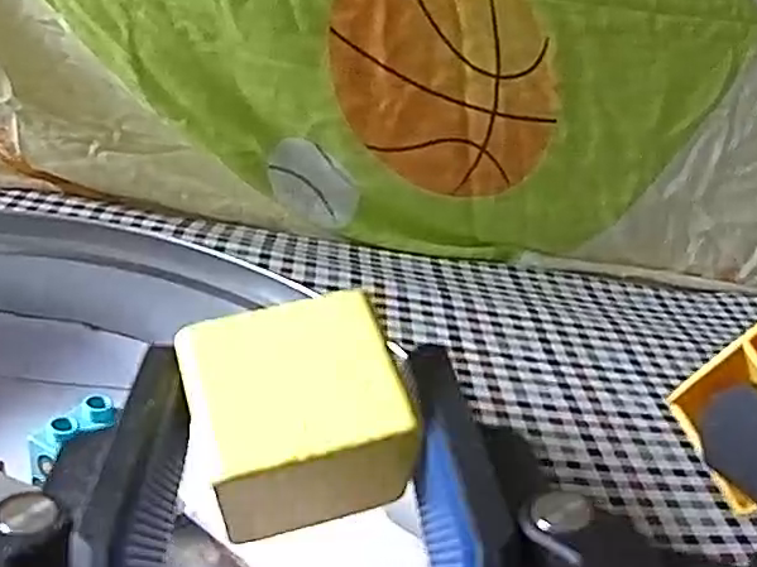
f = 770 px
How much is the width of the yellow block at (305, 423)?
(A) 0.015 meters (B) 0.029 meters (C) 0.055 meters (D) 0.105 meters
(B)
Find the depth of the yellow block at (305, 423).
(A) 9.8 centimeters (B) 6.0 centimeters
(A)
